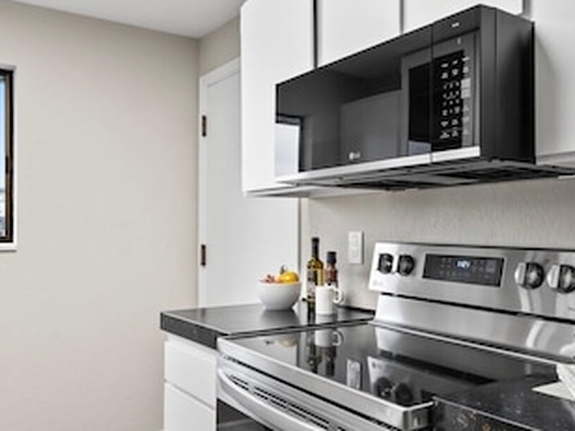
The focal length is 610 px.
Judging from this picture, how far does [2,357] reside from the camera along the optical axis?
9.89 feet

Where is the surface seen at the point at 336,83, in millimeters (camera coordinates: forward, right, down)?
(1753, 145, -380)

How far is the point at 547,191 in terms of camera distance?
5.27 feet

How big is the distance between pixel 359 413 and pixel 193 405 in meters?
0.92

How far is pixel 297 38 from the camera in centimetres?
203

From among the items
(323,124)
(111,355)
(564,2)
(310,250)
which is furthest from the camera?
(111,355)

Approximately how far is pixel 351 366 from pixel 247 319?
0.72m

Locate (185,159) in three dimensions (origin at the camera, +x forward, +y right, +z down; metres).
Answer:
(3.55, -0.58, -0.32)

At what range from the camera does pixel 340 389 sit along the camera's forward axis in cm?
124

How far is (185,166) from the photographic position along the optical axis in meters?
3.55

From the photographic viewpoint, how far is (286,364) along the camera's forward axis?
1.44m

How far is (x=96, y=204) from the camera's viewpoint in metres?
3.28

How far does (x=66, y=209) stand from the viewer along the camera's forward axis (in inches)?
126

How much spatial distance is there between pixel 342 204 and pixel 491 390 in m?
1.35

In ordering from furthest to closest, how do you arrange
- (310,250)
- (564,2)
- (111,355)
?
(111,355)
(310,250)
(564,2)

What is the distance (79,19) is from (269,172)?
5.52ft

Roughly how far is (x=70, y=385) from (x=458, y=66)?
2.68 meters

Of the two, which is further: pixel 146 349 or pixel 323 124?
pixel 146 349

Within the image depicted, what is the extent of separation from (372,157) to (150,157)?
6.87ft

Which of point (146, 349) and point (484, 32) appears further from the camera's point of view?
point (146, 349)

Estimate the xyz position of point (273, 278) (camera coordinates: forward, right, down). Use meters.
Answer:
(2.35, -0.05, 0.25)

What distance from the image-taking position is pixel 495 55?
49.7 inches

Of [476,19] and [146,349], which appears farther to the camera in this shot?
[146,349]
